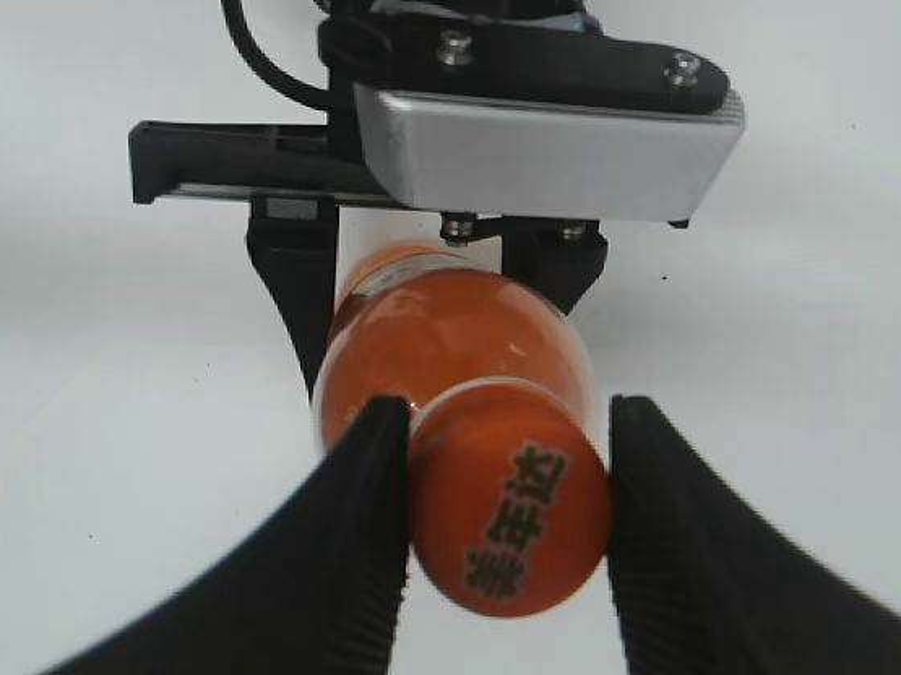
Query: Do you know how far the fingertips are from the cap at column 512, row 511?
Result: The cap at column 512, row 511 is 10 mm away.
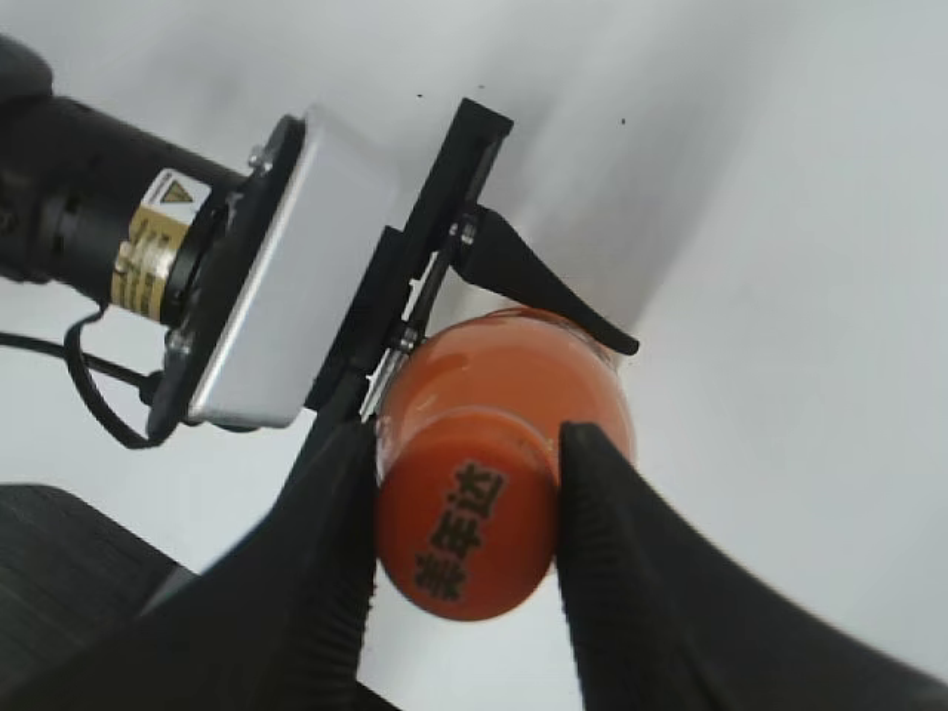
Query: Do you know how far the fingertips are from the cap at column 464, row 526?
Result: The cap at column 464, row 526 is 12 mm away.
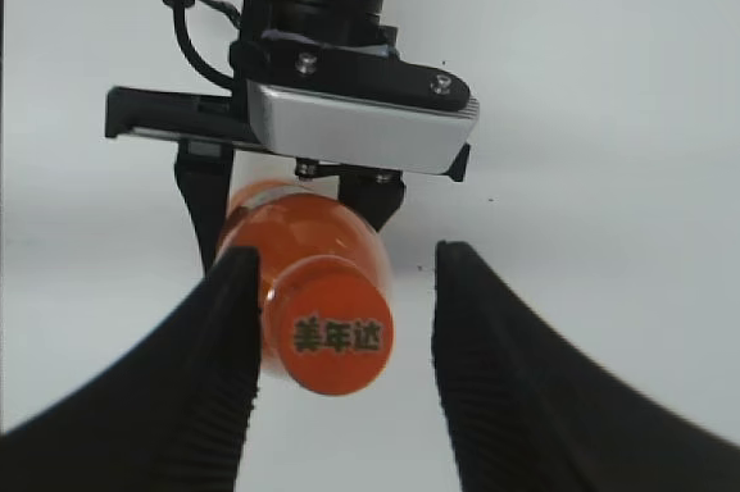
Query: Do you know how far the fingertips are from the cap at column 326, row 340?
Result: The cap at column 326, row 340 is 43 mm away.
